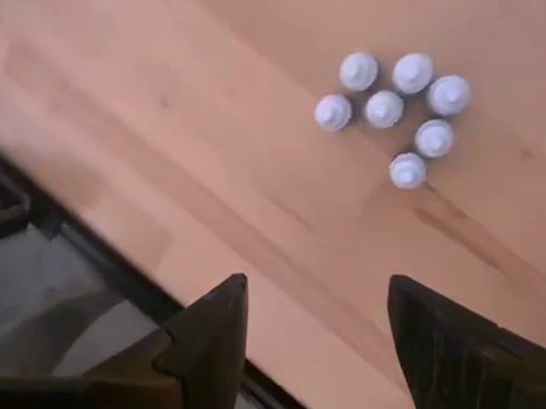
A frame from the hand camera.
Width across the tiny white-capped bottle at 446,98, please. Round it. 2 centimeters
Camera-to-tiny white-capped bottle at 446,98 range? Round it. 17 centimeters
